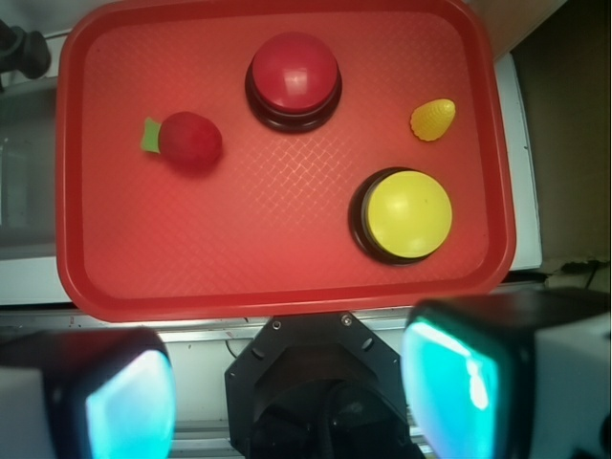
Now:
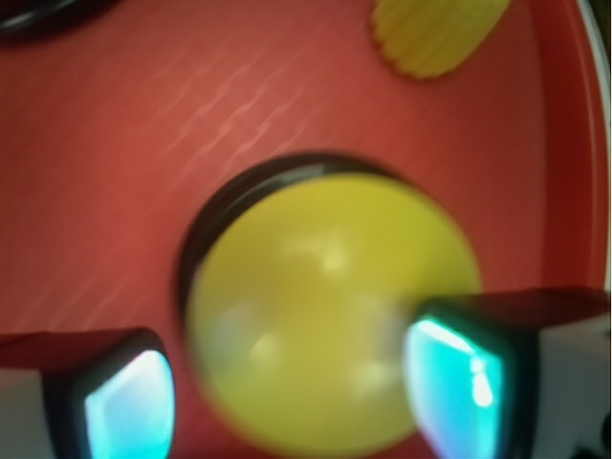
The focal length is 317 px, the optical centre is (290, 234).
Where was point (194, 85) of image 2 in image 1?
[353, 147]
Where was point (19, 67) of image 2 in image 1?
[296, 141]
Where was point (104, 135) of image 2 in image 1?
[325, 163]
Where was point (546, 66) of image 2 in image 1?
[481, 131]
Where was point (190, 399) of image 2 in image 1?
[351, 255]
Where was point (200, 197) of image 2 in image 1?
[355, 183]
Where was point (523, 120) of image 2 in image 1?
[472, 153]
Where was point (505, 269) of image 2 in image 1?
[469, 211]
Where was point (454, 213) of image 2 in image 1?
[445, 189]
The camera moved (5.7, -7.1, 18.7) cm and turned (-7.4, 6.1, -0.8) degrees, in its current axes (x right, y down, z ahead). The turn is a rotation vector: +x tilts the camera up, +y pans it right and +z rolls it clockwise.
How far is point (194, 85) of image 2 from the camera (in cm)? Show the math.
Same point in image 1: (353, 147)
Lens distortion: small
Corrected for the turn = (353, 147) rotated by (7.4, -6.1, 0.8) degrees = (322, 104)
Shift in x = 322 - 194 = 128 px
Pixels from centre = 322 - 290 = 32 px
Depth = (focal length × move right - pixels from centre × move ahead) / shift = (317 × 5.7 - 32 × 18.7) / 128 = (1806.9 - 598.4) / 128 = 1208.5 / 128 = 9.4 cm
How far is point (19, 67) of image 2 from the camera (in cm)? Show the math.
Same point in image 1: (296, 141)
Lens distortion: too large to triangulate
Depth ≈ 8.2 cm
